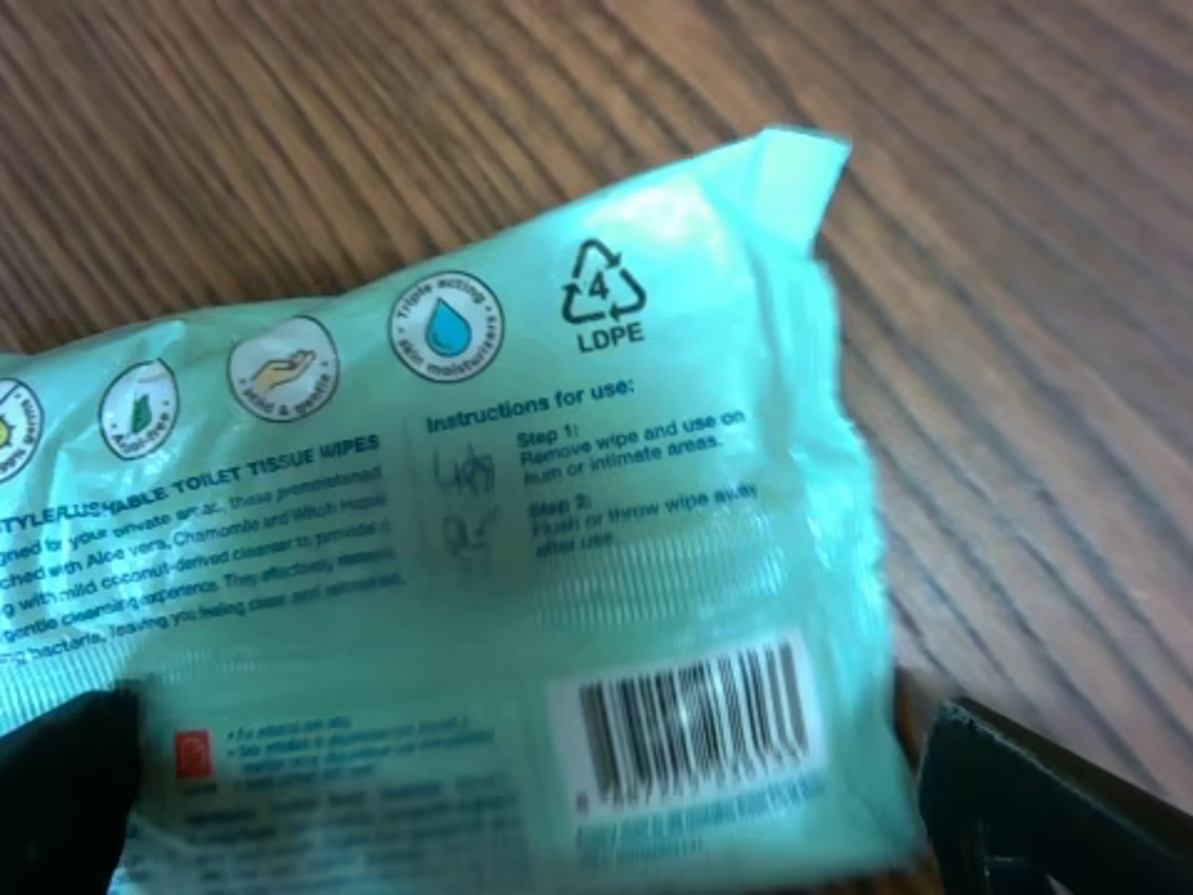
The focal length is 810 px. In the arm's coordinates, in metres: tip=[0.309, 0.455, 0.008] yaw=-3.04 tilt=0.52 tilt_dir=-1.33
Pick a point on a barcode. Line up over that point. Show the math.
Barcode: at (707, 729)
Where the gripper would land: (526, 737)
Gap right in the image ~ 0.021 m
Gap up in the image ~ 0.001 m
Image right, in the arm's axes = (cos(yaw), sin(yaw)) = (cos(-3.04), sin(-3.04)) = (-0.995, -0.101)
Image up, in the arm's axes = (-sin(yaw), cos(yaw)) = (0.101, -0.995)
Move = gap right * image right + gap up * image up = 0.021 * (-0.995, -0.101) + 0.001 * (0.101, -0.995) = (-0.021, -0.003) m
Goal = tip + move = (0.309, 0.455) + (-0.021, -0.003) = (0.288, 0.452) m
Length of the move = sqrt((-0.021)**2 + (-0.003)**2) = 0.021 m
Lined up to begin with (within 0.02 m)? 0.021 >= 0.02, so no
